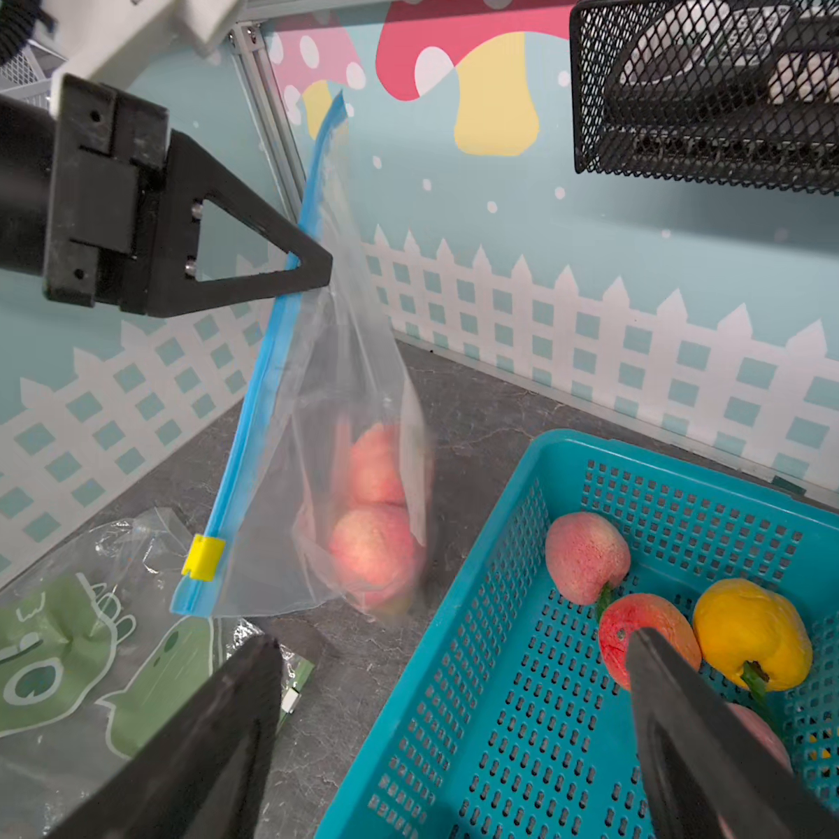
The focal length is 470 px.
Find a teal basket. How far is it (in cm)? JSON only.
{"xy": [500, 753], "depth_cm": 36.0}
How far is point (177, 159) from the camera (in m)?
0.183
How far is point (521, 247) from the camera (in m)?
0.571
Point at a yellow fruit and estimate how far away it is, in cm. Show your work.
Pixel: (747, 621)
Opposite edges: (732, 682), (773, 593)
Span in the image = sqrt((773 - 732)^2 + (682 - 593)^2) = 98 px
Real span: about 6.8 cm
Depth = focal length * real span / span in the image = 470 * 6.8 / 98 = 32.6 cm
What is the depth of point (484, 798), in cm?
34.7
